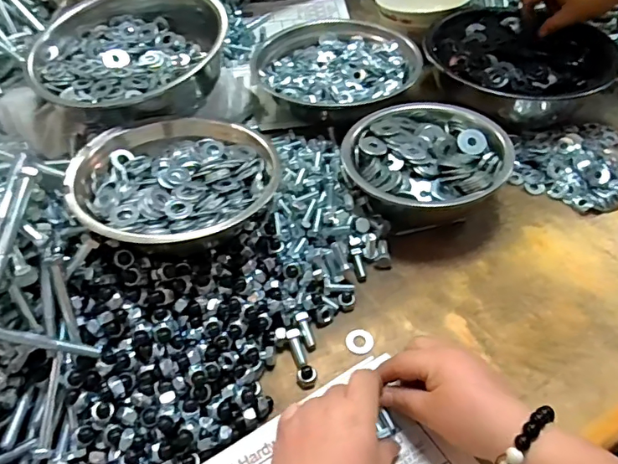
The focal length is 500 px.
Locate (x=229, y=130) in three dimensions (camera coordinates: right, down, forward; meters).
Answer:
(-0.079, -0.101, 0.494)

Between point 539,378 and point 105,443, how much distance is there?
35.5 centimetres

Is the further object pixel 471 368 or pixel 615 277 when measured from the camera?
pixel 615 277

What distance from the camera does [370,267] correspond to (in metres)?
0.513

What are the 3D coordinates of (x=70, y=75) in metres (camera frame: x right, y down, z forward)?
(-0.265, -0.174, 0.555)

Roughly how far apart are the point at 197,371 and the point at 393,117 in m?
0.358

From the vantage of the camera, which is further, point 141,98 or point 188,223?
point 141,98

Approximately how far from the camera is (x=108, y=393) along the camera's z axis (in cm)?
38.7

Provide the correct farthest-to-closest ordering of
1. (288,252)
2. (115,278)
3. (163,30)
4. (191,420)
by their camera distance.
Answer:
1. (163,30)
2. (288,252)
3. (115,278)
4. (191,420)

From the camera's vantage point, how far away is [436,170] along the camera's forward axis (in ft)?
1.712

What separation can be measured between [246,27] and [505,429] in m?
0.745

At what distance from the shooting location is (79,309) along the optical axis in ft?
1.350

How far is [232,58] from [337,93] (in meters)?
0.231

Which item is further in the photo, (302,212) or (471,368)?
(302,212)

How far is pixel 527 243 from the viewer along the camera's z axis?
0.525 m

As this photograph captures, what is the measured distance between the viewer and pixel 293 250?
0.483m

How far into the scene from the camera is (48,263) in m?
0.390

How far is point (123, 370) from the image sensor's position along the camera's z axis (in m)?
0.395

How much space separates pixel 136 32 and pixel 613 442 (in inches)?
25.68

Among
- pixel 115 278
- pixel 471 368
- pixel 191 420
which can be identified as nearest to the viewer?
pixel 471 368

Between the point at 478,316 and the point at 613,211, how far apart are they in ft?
0.734

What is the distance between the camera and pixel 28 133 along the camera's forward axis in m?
0.566

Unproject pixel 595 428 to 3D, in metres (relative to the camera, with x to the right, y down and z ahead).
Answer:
(0.227, 0.155, 0.394)
